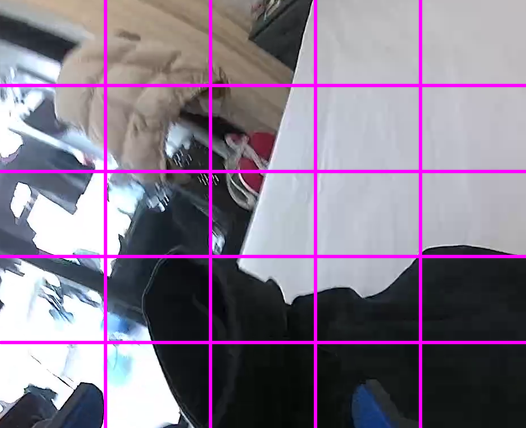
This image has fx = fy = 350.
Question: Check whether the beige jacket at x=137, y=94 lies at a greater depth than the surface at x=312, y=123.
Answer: Yes

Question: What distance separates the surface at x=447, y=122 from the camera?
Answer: Close to 30.0 cm.

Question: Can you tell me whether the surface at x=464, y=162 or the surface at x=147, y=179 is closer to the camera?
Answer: the surface at x=464, y=162

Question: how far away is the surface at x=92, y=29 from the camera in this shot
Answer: I'd say 115.5 cm.

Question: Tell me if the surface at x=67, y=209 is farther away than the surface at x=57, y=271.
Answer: Yes

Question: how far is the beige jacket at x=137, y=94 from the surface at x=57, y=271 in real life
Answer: approx 65.2 cm

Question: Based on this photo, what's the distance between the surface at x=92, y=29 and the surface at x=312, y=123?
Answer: Somewhere around 116.6 cm.

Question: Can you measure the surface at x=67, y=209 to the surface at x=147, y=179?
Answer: About 130.3 cm, straight-line.

